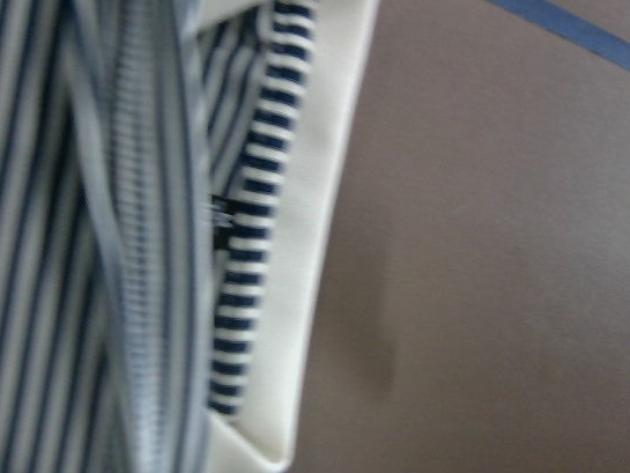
deeper object, the point at (472, 41) vs the point at (271, 167) = point at (472, 41)
the point at (249, 389) camera range (centimetres) = 15.8
range to the point at (393, 161) (centimetres) = 18.0
